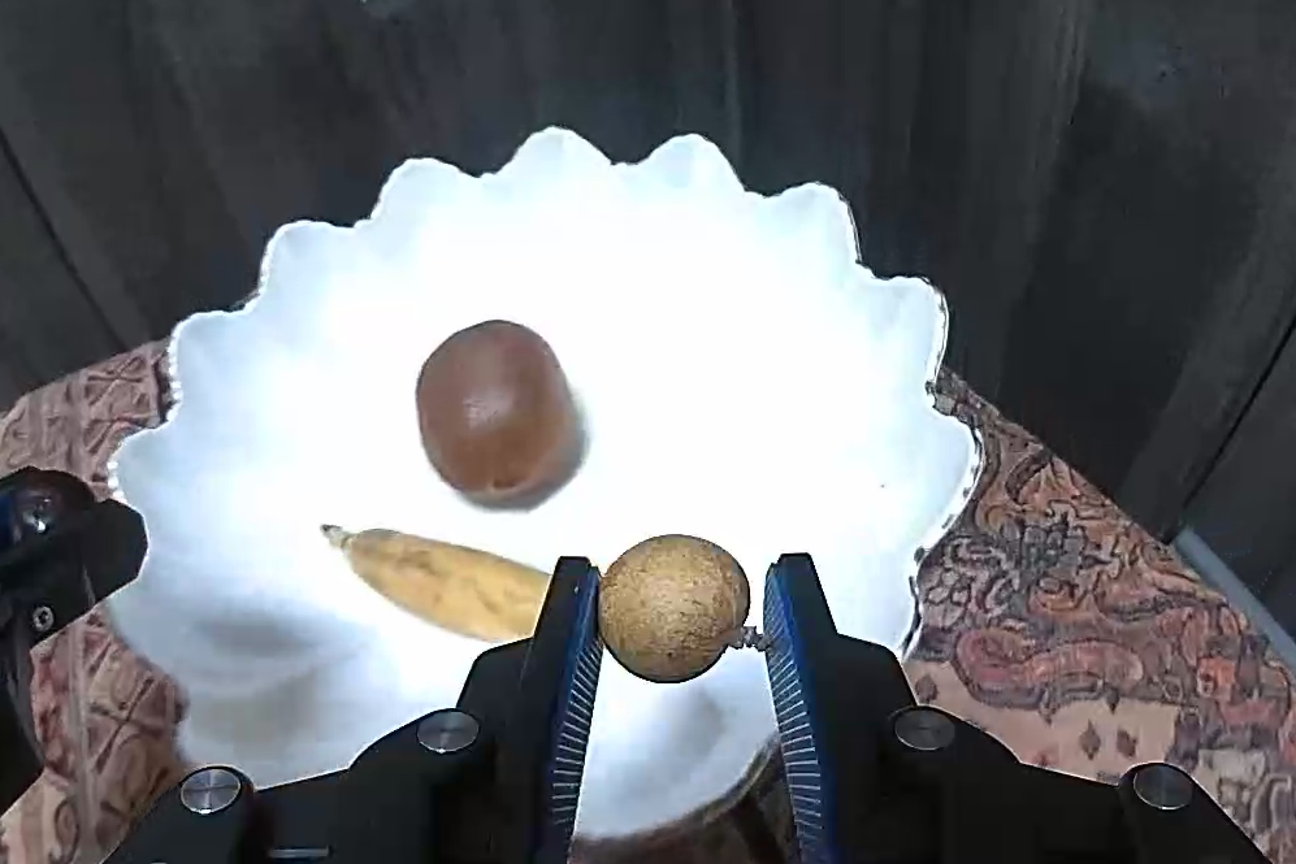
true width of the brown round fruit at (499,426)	2.1 inches
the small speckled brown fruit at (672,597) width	0.8 inches
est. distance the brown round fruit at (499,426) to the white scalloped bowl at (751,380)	3.8 inches
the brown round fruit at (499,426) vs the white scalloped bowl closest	The brown round fruit
